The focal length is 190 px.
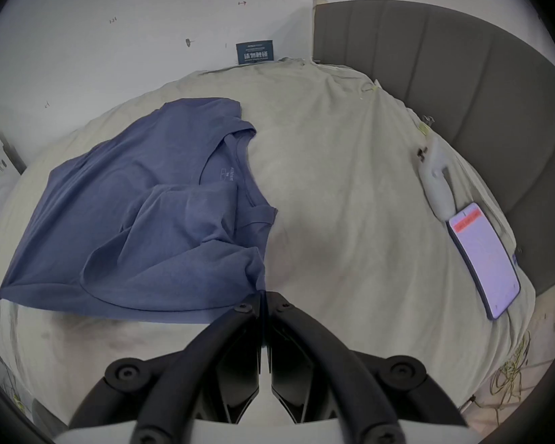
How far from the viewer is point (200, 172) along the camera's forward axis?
0.787ft

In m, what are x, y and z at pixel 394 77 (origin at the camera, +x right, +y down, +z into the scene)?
(0.286, -0.337, 0.314)

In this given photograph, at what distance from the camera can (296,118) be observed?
1.006 ft

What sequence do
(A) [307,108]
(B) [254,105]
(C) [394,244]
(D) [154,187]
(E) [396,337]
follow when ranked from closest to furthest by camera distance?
(E) [396,337] → (C) [394,244] → (D) [154,187] → (A) [307,108] → (B) [254,105]

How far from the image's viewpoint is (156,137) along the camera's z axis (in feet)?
0.930

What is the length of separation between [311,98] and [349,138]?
15.5 cm

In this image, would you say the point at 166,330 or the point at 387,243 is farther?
the point at 387,243

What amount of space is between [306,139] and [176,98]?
0.461 meters

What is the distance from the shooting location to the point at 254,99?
0.369 m

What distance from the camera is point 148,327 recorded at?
5.90 inches

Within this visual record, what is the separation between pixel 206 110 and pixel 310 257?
0.327m

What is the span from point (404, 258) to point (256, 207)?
0.172m

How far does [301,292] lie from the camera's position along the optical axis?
0.562ft

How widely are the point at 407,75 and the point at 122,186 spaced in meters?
0.602

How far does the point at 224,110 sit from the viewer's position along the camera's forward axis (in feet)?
1.026

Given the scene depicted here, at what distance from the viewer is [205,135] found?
0.278 metres

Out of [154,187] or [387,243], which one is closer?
[387,243]

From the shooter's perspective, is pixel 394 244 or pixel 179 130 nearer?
pixel 394 244

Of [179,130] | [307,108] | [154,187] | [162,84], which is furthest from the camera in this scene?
[162,84]

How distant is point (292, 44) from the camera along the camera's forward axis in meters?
0.673

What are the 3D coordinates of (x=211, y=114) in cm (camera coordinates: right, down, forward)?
(-12.2, -20.0, 30.6)

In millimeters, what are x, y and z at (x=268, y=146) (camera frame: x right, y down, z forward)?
(-13, -112, 271)

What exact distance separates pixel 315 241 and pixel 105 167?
0.394 m
